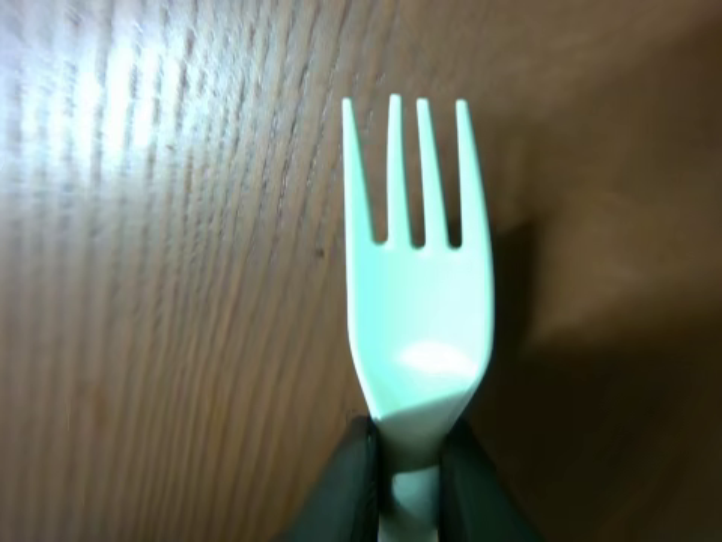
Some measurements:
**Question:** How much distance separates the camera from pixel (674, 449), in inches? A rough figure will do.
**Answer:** The estimated depth of pixel (674, 449) from the camera is 4in.

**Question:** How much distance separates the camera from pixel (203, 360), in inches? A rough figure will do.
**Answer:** The estimated depth of pixel (203, 360) from the camera is 5in.

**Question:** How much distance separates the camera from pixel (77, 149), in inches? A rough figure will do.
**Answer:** The estimated depth of pixel (77, 149) from the camera is 4in.

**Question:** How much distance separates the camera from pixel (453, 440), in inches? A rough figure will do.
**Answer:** The estimated depth of pixel (453, 440) from the camera is 3in.

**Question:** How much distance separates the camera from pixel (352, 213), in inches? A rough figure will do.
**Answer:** The estimated depth of pixel (352, 213) from the camera is 4in.

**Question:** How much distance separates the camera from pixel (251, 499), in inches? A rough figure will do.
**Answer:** The estimated depth of pixel (251, 499) from the camera is 5in.

